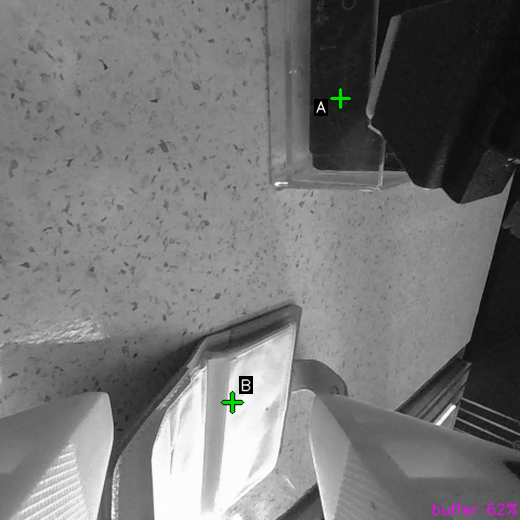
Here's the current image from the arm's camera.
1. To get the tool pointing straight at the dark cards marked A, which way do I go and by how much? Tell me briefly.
About 2.2 in right and 2.0 in up.
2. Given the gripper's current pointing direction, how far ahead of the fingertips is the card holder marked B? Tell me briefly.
Estimated 3.2 in.
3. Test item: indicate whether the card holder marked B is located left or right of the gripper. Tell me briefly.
The card holder marked B? right.
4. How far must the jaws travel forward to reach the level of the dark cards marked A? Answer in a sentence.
It's 5.1 in.
